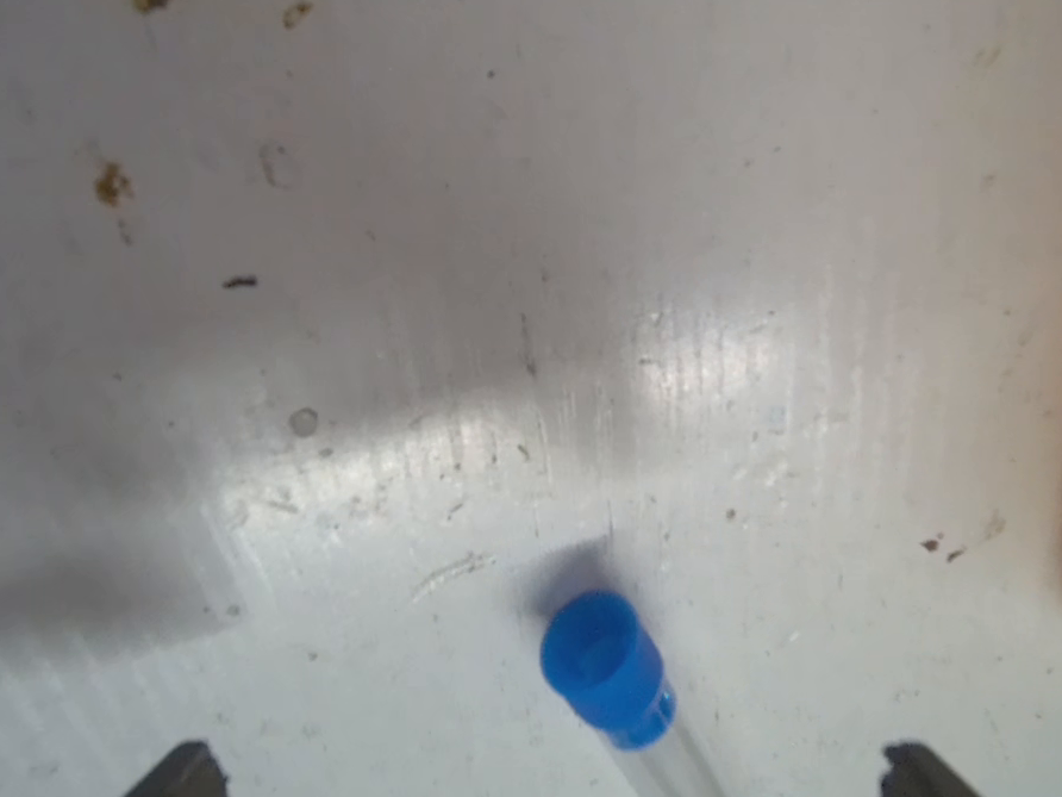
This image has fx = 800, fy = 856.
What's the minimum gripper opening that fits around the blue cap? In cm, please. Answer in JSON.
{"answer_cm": 1.5}
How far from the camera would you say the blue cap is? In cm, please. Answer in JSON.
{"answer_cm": 12.0}
